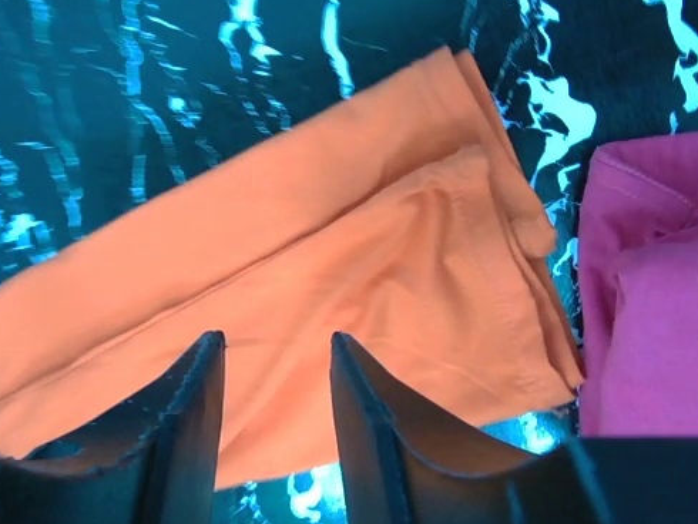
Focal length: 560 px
What left-right shift would put the TCP in line with the orange cloth located at (383, 222)?
a) 5.3 centimetres right
b) 5.3 centimetres left
a) 5.3 centimetres right
How far must the end effector move forward until its tips are level with the orange cloth located at (383, 222)?
a) 5.6 centimetres
b) 11.5 centimetres
b) 11.5 centimetres
